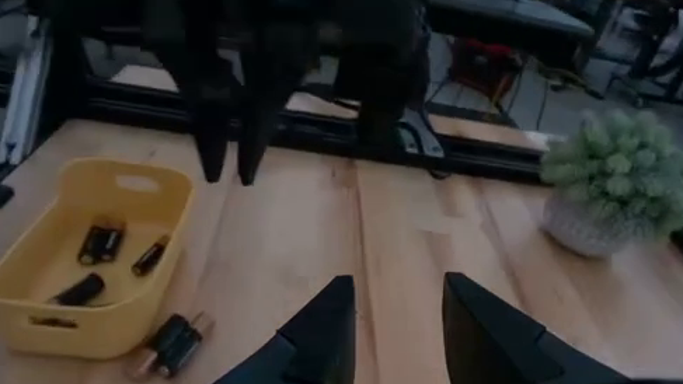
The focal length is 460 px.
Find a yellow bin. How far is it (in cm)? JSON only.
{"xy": [135, 192], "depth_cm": 37.8}
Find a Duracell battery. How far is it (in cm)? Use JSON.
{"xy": [140, 265], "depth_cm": 34.9}
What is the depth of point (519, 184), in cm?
58.9
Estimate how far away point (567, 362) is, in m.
0.06
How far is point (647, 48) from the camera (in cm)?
397.0
